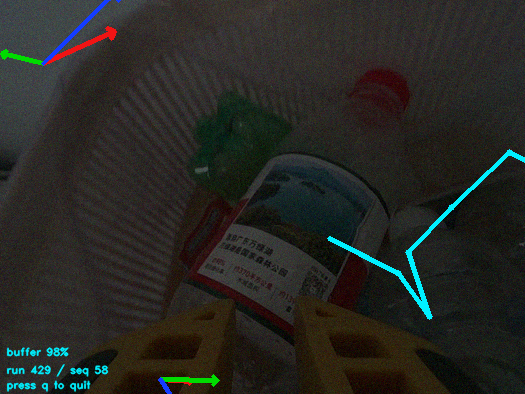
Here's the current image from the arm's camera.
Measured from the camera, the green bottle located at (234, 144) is 16.5 cm away.
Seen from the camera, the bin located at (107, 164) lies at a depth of 14.9 cm.
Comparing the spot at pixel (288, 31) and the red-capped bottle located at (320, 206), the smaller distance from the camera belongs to the red-capped bottle located at (320, 206).
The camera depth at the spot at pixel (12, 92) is 39.3 cm.
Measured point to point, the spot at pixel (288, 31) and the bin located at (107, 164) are 10.5 cm apart.
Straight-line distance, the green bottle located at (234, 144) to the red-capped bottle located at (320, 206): 6.6 cm.
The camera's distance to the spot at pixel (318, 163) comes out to 12.8 cm.
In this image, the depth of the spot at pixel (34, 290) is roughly 11.4 cm.
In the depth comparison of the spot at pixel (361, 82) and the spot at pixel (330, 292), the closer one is the spot at pixel (330, 292).
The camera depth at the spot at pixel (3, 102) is 41.9 cm.
